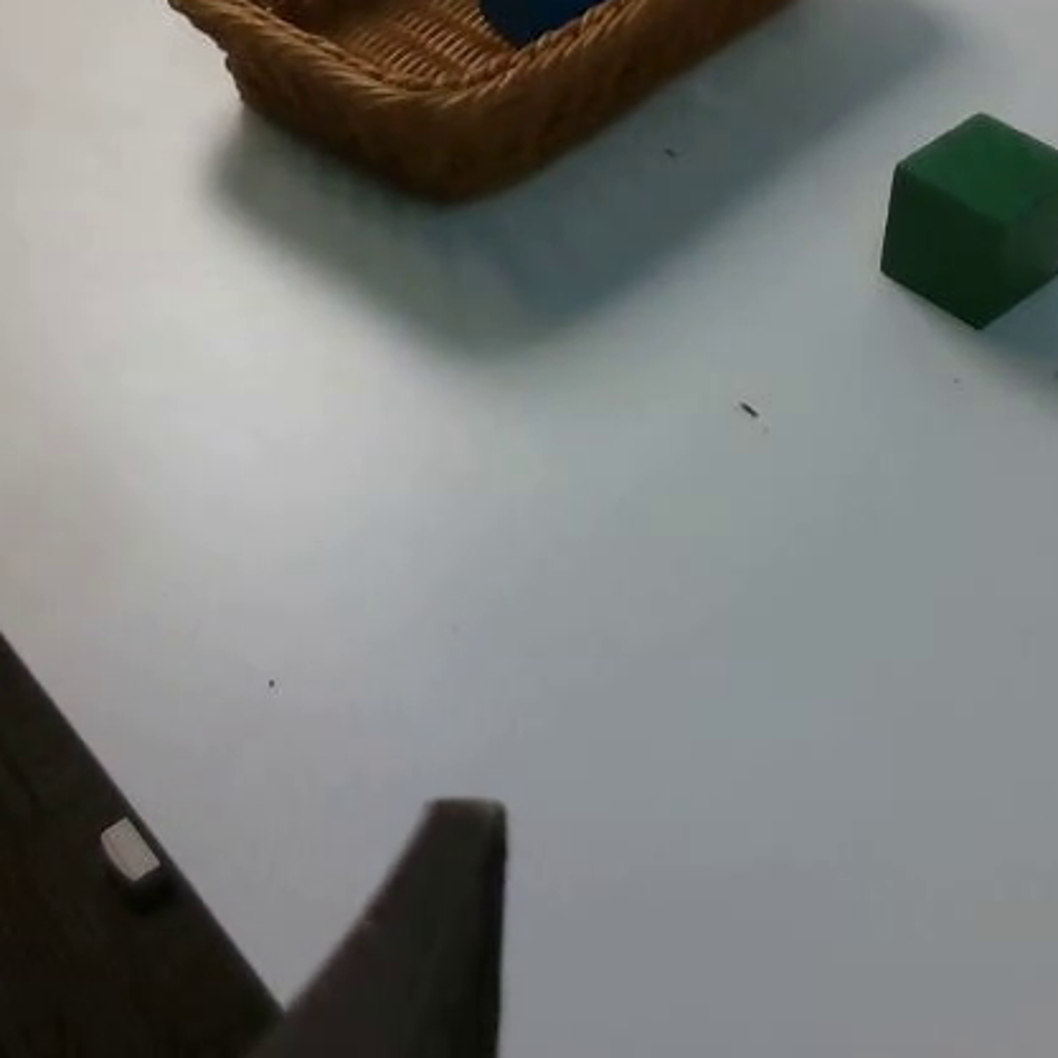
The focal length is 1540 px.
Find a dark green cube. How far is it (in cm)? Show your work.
Location: (983, 201)
Endpoints: (936, 303), (1021, 133)
Apparent size = sqrt((1021 - 936)^2 + (303 - 133)^2) = 190 px
Actual size ≈ 6.7 cm
Distance = focal length * actual size / apparent size = 1540 * 6.7 / 190 = 54.3 cm
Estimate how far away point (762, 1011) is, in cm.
40.1
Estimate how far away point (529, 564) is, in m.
0.505
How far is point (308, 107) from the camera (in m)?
0.641
